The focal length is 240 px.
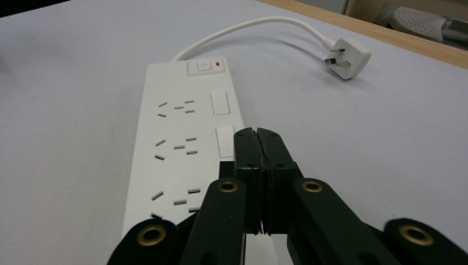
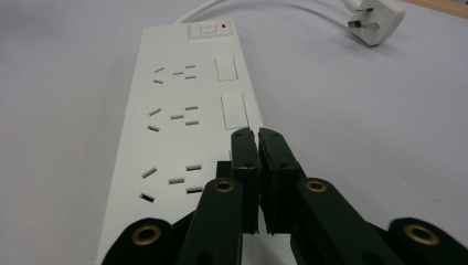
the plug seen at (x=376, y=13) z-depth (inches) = 8.4
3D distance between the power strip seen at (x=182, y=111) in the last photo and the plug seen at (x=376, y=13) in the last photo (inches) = 7.6
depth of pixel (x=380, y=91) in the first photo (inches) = 10.0
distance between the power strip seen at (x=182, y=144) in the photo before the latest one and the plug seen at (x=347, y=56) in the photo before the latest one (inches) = 7.7
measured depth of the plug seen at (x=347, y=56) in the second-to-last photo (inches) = 10.0
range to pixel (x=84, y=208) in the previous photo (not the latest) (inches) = 6.8
